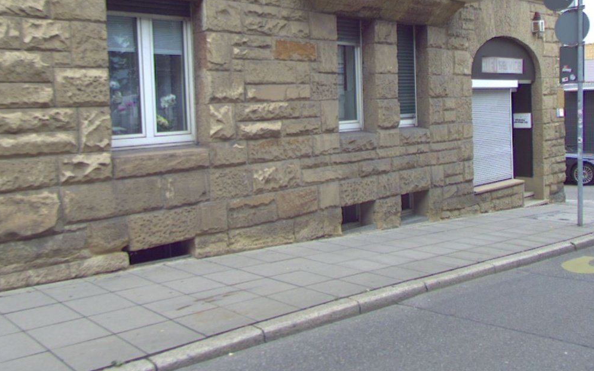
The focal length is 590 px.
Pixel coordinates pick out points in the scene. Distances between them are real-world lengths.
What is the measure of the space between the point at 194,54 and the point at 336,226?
10.7 feet

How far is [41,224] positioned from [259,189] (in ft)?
9.40

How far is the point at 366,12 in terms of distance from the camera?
904 cm

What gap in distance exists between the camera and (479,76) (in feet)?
38.4

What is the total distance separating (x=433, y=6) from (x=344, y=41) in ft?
6.16

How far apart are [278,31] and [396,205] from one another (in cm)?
359

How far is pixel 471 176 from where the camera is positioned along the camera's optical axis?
451 inches

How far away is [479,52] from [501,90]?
1206 millimetres

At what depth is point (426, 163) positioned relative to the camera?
1042 centimetres

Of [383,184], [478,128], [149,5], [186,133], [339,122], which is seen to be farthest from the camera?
[478,128]

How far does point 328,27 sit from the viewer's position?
846 cm

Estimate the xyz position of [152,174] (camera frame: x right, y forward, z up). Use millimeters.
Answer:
(-1626, 6545, 120)

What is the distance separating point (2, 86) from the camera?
5.32m

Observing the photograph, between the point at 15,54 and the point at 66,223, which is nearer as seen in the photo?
the point at 15,54

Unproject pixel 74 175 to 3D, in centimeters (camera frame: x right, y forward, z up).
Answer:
(-226, 586, 9)

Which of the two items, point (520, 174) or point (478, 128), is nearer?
point (478, 128)

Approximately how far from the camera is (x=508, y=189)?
1255cm

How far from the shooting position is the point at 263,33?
299 inches

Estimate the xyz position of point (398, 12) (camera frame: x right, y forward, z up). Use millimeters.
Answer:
(1648, 9579, 2695)

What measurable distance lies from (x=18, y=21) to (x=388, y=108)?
5847mm

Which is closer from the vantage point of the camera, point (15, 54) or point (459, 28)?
point (15, 54)

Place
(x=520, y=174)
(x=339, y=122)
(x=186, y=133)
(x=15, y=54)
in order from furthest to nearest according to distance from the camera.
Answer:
(x=520, y=174), (x=339, y=122), (x=186, y=133), (x=15, y=54)

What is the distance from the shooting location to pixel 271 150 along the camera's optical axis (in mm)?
7801
